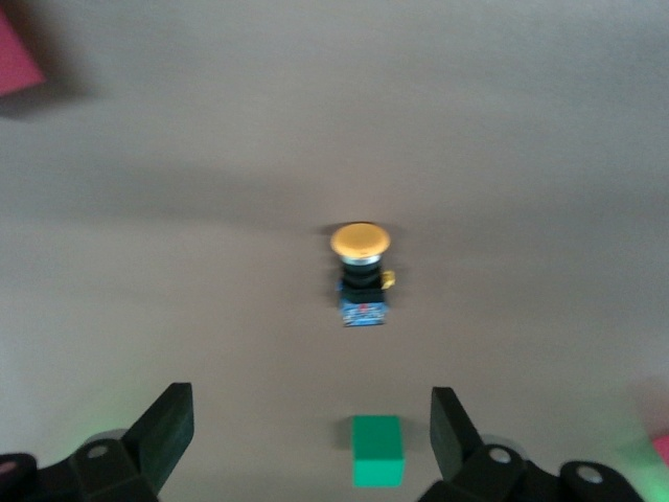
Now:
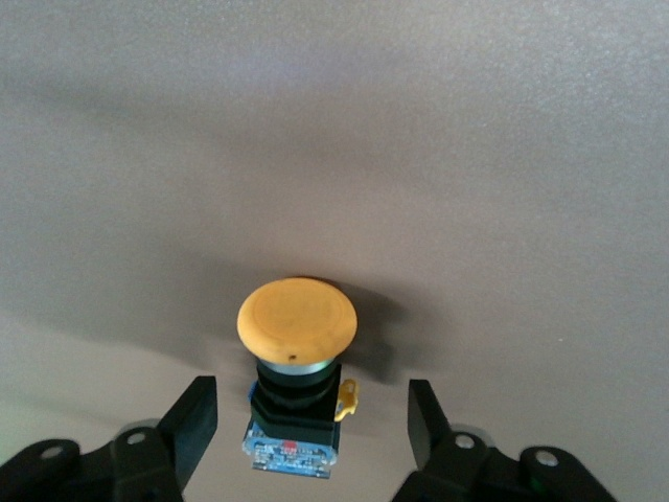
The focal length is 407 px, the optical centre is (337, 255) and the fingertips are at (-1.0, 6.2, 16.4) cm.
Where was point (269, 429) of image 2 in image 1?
[352, 298]
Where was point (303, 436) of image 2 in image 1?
[369, 299]
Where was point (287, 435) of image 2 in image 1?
[361, 300]
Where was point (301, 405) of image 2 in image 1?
[367, 282]
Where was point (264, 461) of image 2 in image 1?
[350, 320]
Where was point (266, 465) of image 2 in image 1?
[351, 323]
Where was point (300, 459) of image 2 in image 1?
[369, 314]
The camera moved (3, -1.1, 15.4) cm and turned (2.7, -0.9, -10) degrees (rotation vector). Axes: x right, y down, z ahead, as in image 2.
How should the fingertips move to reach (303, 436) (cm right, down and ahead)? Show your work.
In image 1: (369, 299)
Lens distortion: small
Without the rotation = (369, 299) rotated by (-2.7, 0.9, 10) degrees = (366, 324)
Parallax in y = 324 − 436 = -112 px
Pixels from centre = 324 − 255 = 69 px
Depth = (focal length × move down − pixels from centre × move ahead) / parallax = (407 × (-1.1) − 69 × 15.4) / (-112) = (-447.7 − 1062.6) / (-112) = -1510.3 / (-112) = 13.5 cm
Right of the camera = (x − centre x) × depth / focal length = (303 − 337) × 13.5 / 407 = -1.1 cm
Down from the camera = (y − centre y) × depth / focal length = (436 − 255) × 13.5 / 407 = 6.0 cm
From the fingertips = (right, down, depth) − fingertips = (-1.1, 6.0, 13.5) − (-1.0, 6.2, 16.4) = (-0.1, -0.2, -2.9) cm
Between the fingers? maybe
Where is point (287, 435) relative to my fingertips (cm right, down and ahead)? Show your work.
In image 1: (361, 300)
Lens distortion: small
Without the rotation = (361, 300) rotated by (-2.7, 0.9, 10) degrees = (358, 324)
Parallax in y = 324 − 435 = -111 px
Pixels from centre = 324 − 255 = 69 px
Depth = (focal length × move down − pixels from centre × move ahead) / parallax = (407 × (-1.1) − 69 × 15.4) / (-111) = (-447.7 − 1062.6) / (-111) = -1510.3 / (-111) = 13.6 cm
Right of the camera = (x − centre x) × depth / focal length = (287 − 337) × 13.6 / 407 = -1.7 cm
Down from the camera = (y − centre y) × depth / focal length = (435 − 255) × 13.6 / 407 = 6.0 cm
From the fingertips = (right, down, depth) − fingertips = (-1.7, 6.0, 13.6) − (-1.0, 6.2, 16.4) = (-0.7, -0.2, -2.8) cm
Between the fingers? maybe
